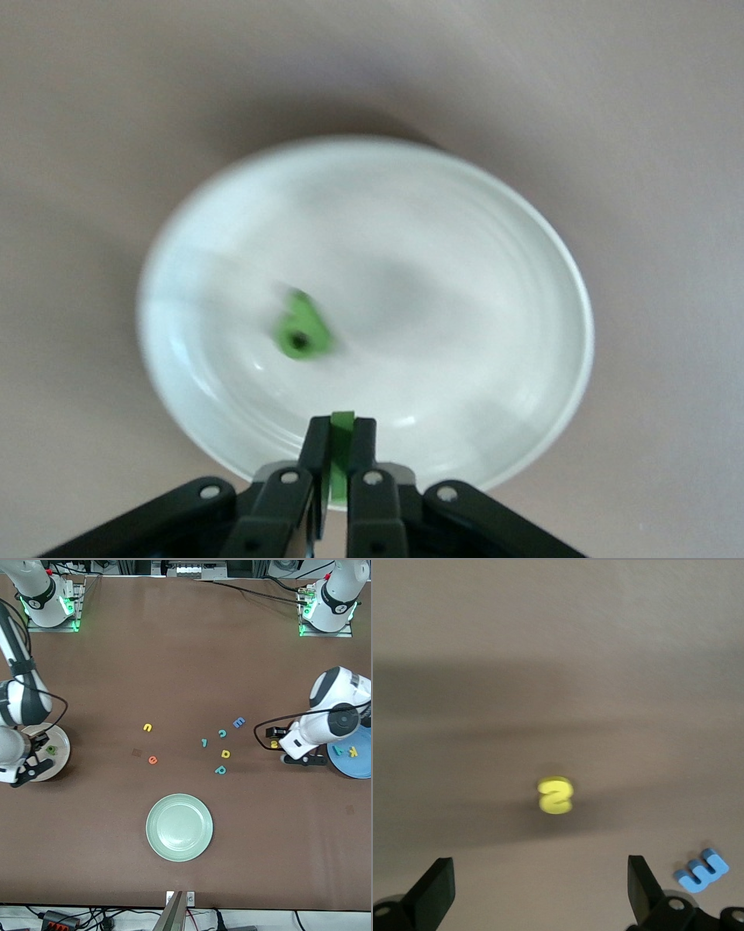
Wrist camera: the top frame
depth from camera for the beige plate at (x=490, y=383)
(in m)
0.228 m.
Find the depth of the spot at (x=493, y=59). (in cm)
16.8 cm.
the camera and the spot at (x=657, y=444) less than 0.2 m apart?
Nope.
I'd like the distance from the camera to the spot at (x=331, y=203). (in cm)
19.0 cm.
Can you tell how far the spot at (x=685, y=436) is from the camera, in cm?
24.3 cm.
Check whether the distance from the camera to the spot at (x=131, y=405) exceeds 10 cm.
Yep.
